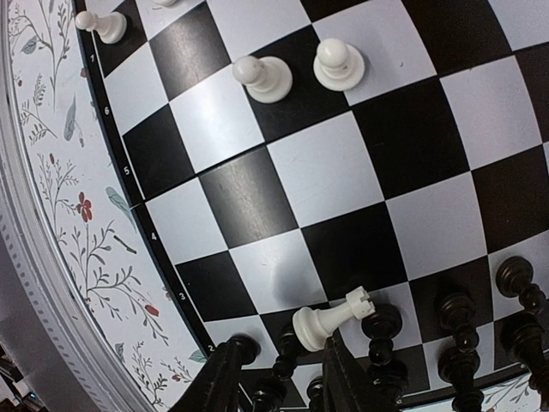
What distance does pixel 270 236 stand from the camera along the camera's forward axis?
4.26 inches

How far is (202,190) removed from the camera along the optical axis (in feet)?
0.369

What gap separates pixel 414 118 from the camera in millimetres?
83

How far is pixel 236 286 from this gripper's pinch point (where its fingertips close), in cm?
3.6

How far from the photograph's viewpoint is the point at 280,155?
0.327ft

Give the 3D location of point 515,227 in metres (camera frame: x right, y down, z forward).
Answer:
(0.085, 0.008, 0.079)

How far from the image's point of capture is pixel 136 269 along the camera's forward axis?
0.159 m

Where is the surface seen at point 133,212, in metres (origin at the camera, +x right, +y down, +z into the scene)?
(-0.068, 0.004, 0.128)

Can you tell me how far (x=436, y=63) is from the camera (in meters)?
0.076

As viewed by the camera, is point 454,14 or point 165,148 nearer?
point 454,14

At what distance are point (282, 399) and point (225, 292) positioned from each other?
6.8cm

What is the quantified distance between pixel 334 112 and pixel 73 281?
0.741 feet

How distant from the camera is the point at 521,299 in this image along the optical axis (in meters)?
0.069

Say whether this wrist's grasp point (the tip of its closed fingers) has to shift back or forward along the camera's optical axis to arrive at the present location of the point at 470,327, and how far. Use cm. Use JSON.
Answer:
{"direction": "back", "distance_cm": 1.9}

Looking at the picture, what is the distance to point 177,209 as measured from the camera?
11.9cm

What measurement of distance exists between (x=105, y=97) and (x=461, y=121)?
0.149 metres

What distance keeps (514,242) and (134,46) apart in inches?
6.81

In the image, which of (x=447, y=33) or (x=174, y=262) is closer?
(x=447, y=33)

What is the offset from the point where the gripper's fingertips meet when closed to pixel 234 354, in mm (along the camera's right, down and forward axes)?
(-16, 2, 2)

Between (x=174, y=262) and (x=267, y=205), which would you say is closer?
(x=267, y=205)

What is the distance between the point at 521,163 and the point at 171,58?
5.37 inches

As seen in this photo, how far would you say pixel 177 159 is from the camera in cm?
11.3

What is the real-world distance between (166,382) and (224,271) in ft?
0.456

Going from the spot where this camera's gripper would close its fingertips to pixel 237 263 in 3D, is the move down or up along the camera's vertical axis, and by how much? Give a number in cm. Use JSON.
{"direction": "up", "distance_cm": 2.8}

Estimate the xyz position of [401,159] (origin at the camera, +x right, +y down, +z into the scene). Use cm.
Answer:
(4.0, -1.4, 8.8)
